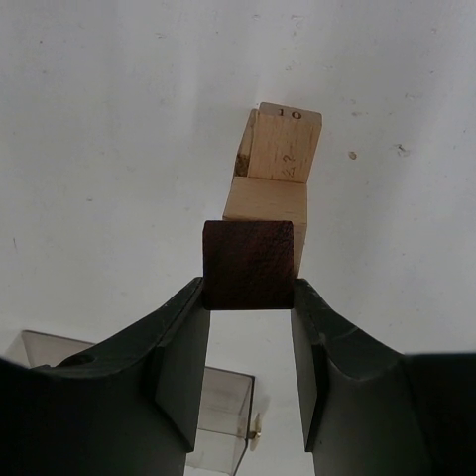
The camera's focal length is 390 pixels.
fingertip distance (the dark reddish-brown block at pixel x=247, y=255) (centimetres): 2.8
